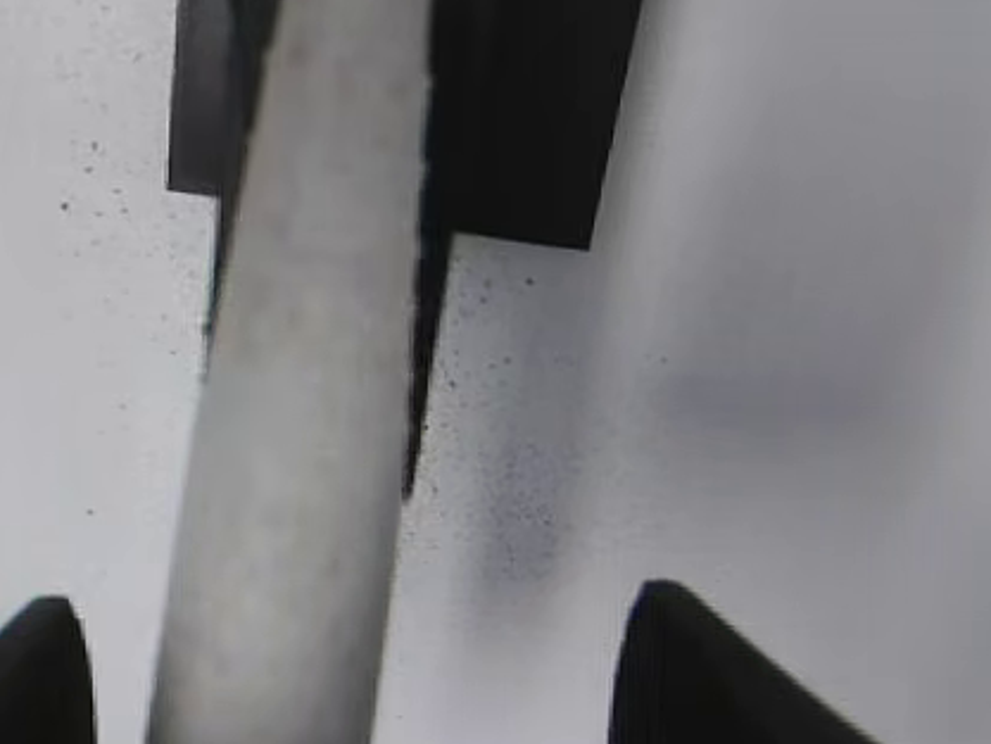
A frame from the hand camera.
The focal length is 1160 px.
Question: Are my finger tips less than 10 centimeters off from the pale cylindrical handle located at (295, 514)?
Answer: yes

